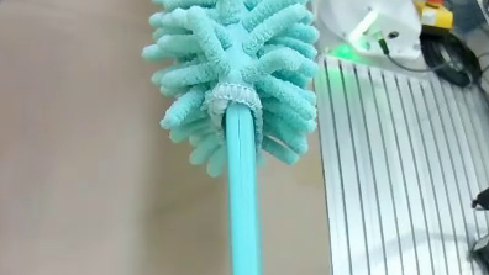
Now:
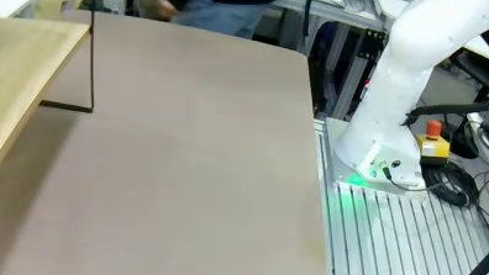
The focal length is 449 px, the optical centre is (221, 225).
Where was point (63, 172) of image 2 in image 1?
out of view
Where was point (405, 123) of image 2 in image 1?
out of view
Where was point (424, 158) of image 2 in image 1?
[423, 28]
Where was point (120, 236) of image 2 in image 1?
[49, 178]
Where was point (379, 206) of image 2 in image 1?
[373, 86]
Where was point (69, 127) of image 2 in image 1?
out of view
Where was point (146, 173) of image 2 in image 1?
[78, 76]
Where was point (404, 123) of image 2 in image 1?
out of view
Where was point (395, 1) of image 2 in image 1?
out of view
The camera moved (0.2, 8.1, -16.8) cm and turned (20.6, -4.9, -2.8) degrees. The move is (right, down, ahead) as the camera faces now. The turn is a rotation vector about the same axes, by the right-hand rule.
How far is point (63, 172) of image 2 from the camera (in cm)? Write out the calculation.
Match in image 1: out of view, so can't triangulate
Depth by eye ≈ 62.5 cm
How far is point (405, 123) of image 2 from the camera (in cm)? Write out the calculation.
Match in image 1: out of view, so can't triangulate
Depth by eye ≈ 89.5 cm
